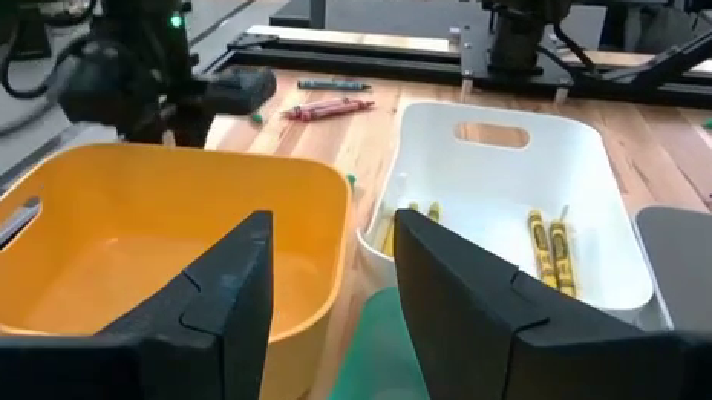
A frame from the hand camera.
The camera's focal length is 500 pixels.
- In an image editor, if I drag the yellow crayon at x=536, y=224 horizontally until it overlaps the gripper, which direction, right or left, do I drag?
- left
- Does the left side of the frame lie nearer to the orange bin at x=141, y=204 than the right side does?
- yes
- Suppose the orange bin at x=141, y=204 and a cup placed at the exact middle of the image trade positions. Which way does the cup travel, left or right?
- left
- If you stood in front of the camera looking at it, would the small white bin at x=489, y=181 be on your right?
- no
